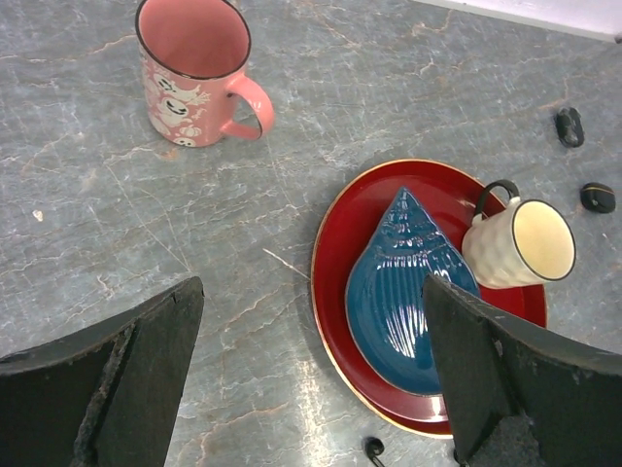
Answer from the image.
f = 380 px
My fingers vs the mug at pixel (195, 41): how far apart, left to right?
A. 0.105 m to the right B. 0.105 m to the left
B. 0.105 m to the left
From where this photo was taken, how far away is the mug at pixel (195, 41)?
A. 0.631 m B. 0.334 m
B. 0.334 m
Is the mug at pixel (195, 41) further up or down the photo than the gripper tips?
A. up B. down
A. up
